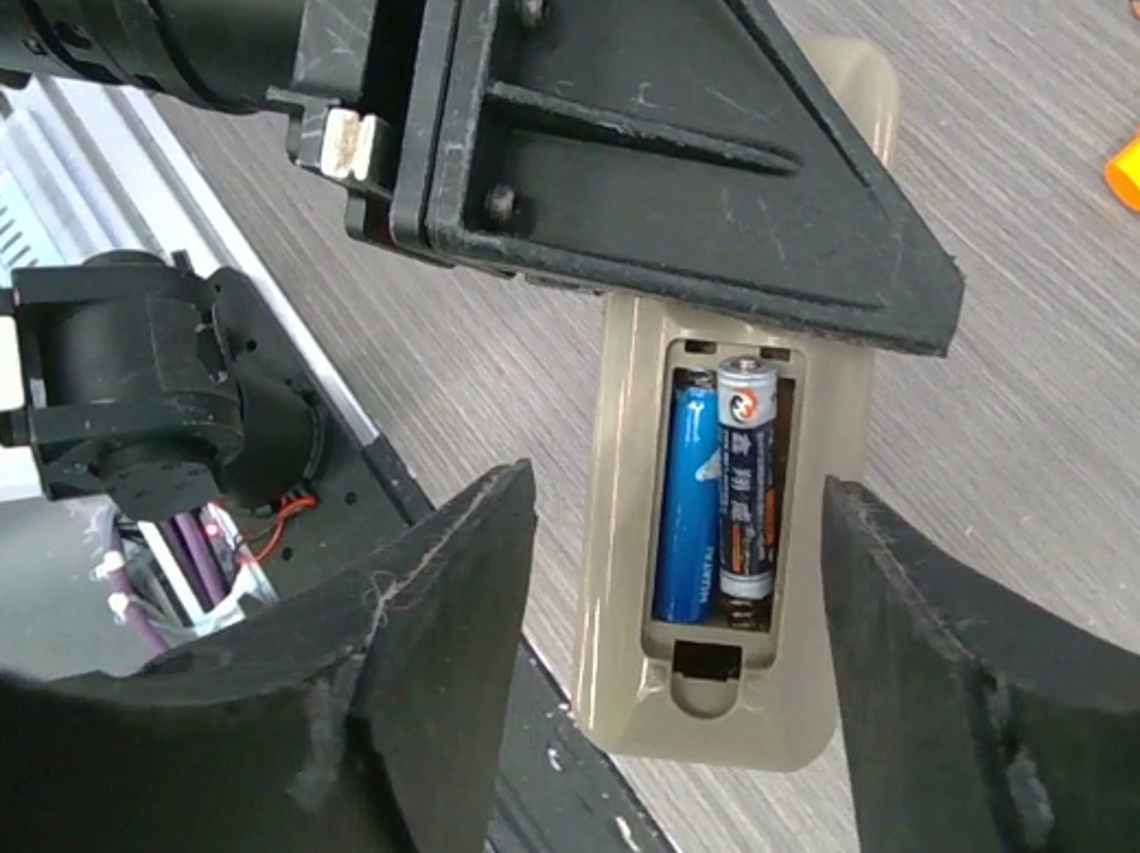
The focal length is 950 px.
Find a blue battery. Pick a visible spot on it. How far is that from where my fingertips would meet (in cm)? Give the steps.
Where the fingertips would meet: at (673, 497), depth ≈ 14.9 cm
Blue battery: at (690, 486), depth ≈ 16.3 cm
Forward = object depth - fingertip depth = 16.3 - 14.9 = 1.4 cm
Right of the fingertips ≈ 0.3 cm
Down from the fingertips ≈ 0.0 cm
Total distance = √(forward² + right² + down²) = √(1.4² + 0.3² + 0.0²) = 1.4 cm
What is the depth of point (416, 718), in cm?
8.4
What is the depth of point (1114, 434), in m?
0.381
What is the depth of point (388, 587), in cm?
9.5
